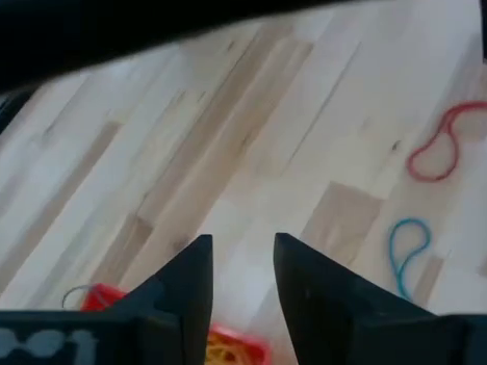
> Check the wrist cam and decide if the hand goes up or down to aim at the red basket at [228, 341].
[A] down
[B] up
A
> After going 200mm forward, am I still short of the red basket?
[A] Yes
[B] No
B
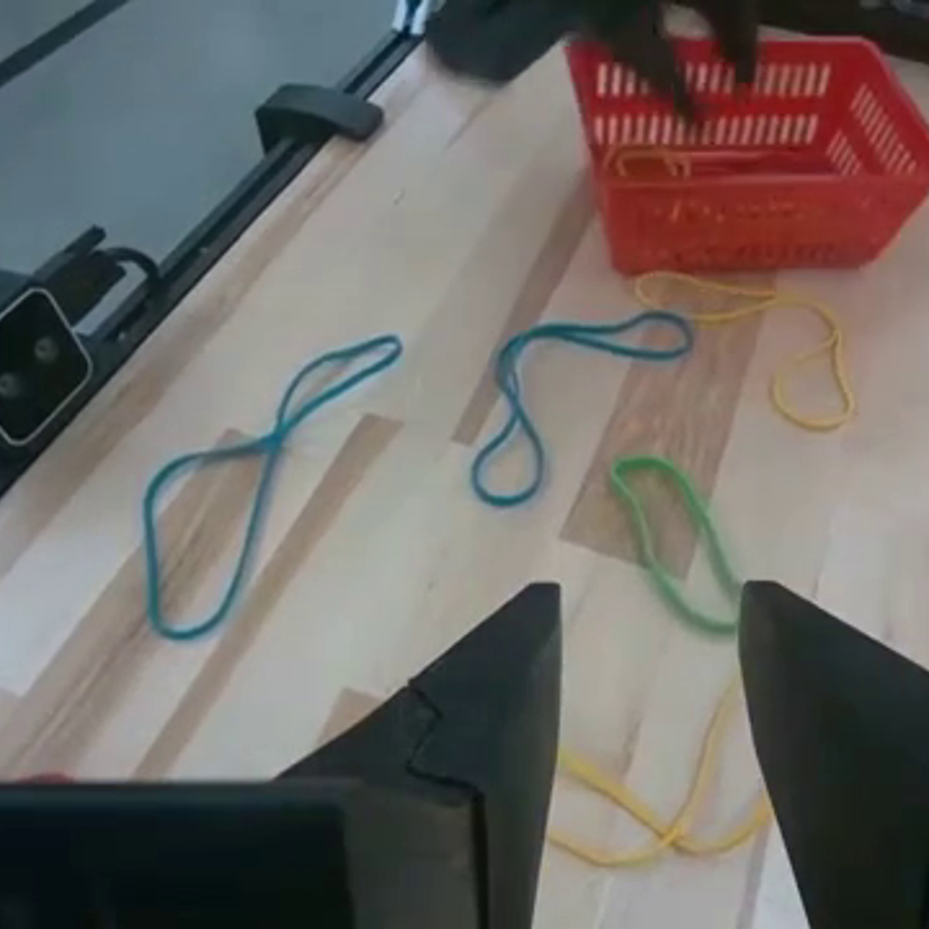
> Check the wrist cam and decide if the hand goes up or down to aim at the red basket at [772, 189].
[A] up
[B] down
A
> After going 100mm forward, am I still short of the red basket?
[A] No
[B] Yes
B
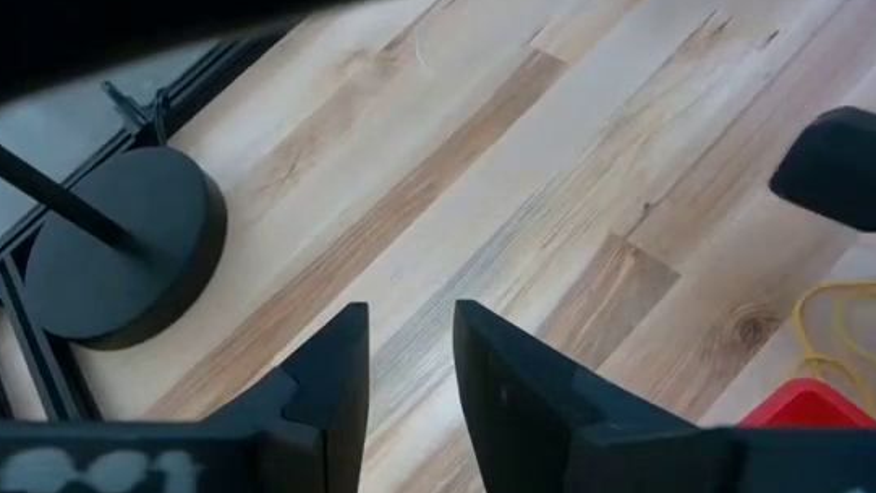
> Check the wrist cam and decide if the hand goes up or down to aim at the red basket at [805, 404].
[A] down
[B] up
A
> After going 30mm forward, am I still short of the red basket?
[A] Yes
[B] No
A
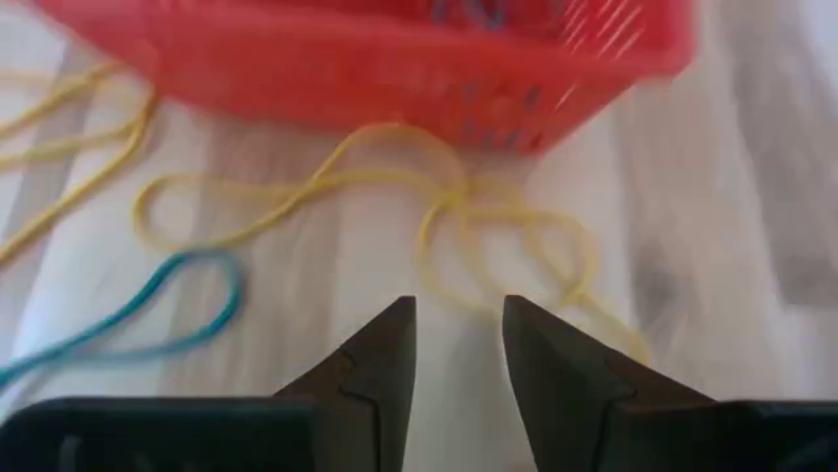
> Check the wrist cam and decide if the hand goes up or down to aim at the red basket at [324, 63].
[A] down
[B] up
B
